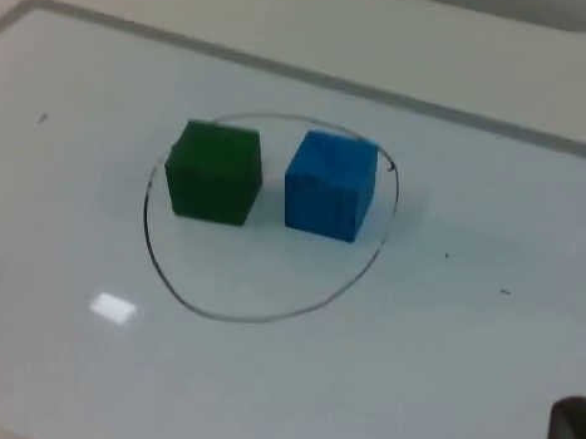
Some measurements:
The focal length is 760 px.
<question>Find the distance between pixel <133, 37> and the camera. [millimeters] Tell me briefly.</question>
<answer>Pixel <133, 37> sits 698 mm from the camera.</answer>
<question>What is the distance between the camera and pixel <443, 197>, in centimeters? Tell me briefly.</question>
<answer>Measured from the camera, pixel <443, 197> is 54.5 cm away.</answer>
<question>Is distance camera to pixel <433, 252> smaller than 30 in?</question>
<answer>yes</answer>
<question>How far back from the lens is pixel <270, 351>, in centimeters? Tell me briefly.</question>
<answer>Pixel <270, 351> is at a depth of 45.3 cm.</answer>
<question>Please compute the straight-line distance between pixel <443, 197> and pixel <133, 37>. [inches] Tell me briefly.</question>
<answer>From pixel <443, 197> to pixel <133, 37> it is 12.9 in.</answer>
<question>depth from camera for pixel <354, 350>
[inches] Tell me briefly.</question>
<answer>The estimated depth of pixel <354, 350> from the camera is 17.8 in.</answer>
